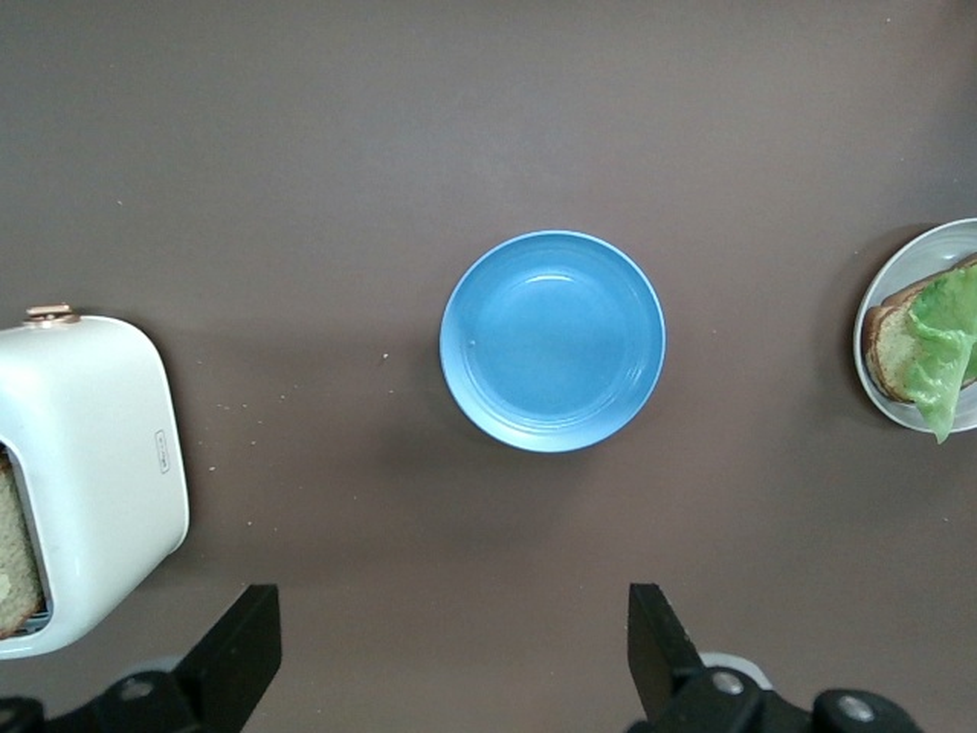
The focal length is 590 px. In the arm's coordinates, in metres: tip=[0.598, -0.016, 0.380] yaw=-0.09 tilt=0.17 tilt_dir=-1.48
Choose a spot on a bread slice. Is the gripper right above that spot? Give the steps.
Bread slice: pixel (14, 555)
Going straight down, the gripper lands at: (469, 337)
Offset right in the image ≈ -0.300 m
Offset up in the image ≈ -0.106 m
Image right, in the arm's axes = (cos(yaw), sin(yaw)) = (cos(-0.09), sin(-0.09)) = (0.996, -0.090)
Image up, in the arm's axes = (-sin(yaw), cos(yaw)) = (0.090, 0.996)
Move = offset right * image right + offset up * image up = -0.300 * (0.996, -0.090) + (-0.106) * (0.090, 0.996) = (-0.308, -0.079) m
Goal = tip + move = (0.598, -0.016) + (-0.308, -0.079) = (0.290, -0.095) m
Length of the move = sqrt((-0.308)^2 + (-0.079)^2) = 0.318 m
Lined up (within 0.02 m)? 0.318 >= 0.02, so no
